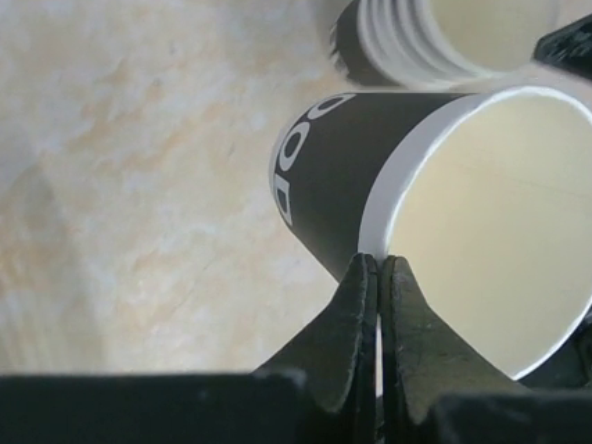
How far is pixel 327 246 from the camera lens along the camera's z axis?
0.550 ft

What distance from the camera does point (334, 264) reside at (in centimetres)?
16.9

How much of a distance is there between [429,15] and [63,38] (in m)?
0.249

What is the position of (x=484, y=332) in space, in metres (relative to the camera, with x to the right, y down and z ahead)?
(0.061, 0.036, 0.189)

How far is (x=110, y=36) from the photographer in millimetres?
419

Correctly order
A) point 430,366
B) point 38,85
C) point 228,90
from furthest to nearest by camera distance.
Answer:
point 228,90
point 38,85
point 430,366

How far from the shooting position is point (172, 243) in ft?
1.456

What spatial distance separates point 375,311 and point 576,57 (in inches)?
9.11

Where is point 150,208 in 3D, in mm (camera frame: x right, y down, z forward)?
(-100, -10, 437)

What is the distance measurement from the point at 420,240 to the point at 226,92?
0.272 meters

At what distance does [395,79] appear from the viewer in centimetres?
37.2

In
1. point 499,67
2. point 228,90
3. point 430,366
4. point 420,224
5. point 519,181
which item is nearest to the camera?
point 430,366

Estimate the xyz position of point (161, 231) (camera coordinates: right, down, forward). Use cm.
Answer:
(-9.3, 0.6, 44.1)

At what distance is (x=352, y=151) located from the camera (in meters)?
0.162

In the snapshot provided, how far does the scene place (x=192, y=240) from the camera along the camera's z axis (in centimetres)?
44.8

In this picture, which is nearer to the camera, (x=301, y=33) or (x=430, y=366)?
(x=430, y=366)

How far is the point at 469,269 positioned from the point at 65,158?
308mm

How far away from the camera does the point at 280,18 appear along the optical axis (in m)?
0.449

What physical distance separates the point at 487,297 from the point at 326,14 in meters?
0.325

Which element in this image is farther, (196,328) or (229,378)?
(196,328)

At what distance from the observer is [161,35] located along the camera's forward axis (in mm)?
428

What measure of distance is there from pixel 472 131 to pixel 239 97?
0.282 metres
